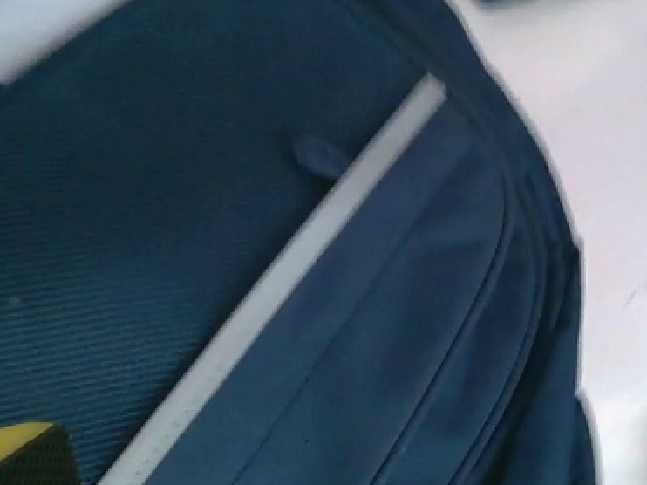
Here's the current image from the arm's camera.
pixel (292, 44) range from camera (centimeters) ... 24.8
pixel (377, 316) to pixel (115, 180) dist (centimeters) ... 9.2
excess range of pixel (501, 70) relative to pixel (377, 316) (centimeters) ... 11.9
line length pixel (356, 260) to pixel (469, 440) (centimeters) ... 7.4
